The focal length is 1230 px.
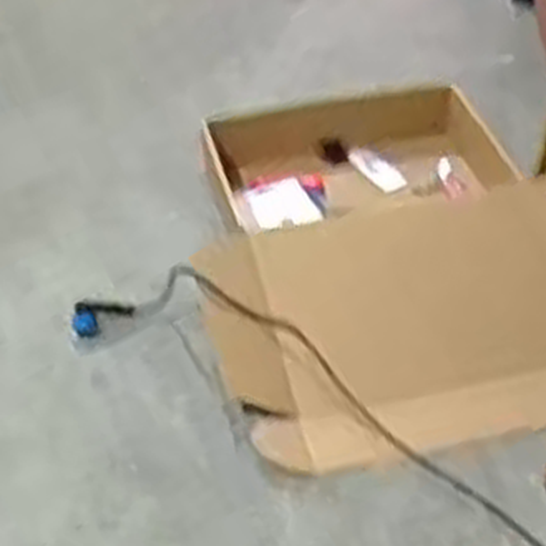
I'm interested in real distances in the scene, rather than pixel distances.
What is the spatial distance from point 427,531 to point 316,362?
0.253 meters

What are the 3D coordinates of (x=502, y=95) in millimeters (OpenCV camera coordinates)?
(445, -345, 2366)

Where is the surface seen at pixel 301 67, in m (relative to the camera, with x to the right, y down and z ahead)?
(0.048, -0.352, 2.094)

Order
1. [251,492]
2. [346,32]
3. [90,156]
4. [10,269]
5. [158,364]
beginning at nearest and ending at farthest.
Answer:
[251,492] → [158,364] → [10,269] → [90,156] → [346,32]

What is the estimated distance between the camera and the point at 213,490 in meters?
1.245

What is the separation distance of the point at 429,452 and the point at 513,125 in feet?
3.885

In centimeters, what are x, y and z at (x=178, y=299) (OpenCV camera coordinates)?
(-11.1, 3.1, 144.1)

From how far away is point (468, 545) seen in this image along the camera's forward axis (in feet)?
3.811

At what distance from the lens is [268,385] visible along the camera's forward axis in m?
1.329

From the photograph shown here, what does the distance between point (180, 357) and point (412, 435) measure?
0.924 feet

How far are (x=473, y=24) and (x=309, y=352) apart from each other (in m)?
1.181

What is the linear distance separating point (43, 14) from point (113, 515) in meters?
1.139

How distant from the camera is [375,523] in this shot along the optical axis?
1181 mm

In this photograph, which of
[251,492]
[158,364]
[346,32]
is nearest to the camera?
[251,492]

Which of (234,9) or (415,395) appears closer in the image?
(415,395)

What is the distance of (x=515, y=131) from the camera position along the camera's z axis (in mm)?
2322

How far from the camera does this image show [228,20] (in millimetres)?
2090

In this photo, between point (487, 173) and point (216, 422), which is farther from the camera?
point (487, 173)

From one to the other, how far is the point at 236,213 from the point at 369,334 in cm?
28.4

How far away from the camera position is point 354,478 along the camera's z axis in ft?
4.034

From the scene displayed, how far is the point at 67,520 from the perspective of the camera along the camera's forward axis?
123.4cm

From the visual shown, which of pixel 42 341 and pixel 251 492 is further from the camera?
pixel 42 341

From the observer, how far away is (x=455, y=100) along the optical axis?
1701 mm
